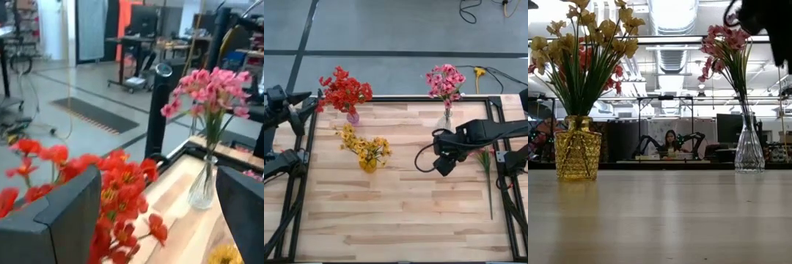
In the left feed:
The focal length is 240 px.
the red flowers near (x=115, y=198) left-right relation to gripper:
Left.
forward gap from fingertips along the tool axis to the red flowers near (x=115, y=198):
4 inches.
